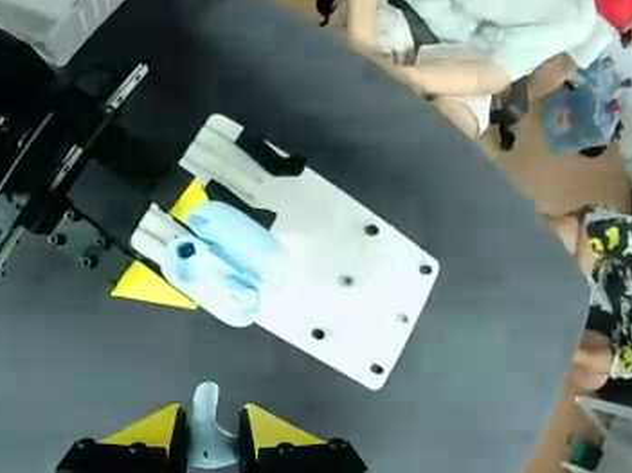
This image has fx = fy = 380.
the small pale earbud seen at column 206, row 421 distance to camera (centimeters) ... 9.2
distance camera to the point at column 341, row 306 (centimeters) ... 38.0
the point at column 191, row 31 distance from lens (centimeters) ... 37.4
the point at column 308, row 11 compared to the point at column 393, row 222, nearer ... point at column 393, row 222
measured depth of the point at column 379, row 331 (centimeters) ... 39.2
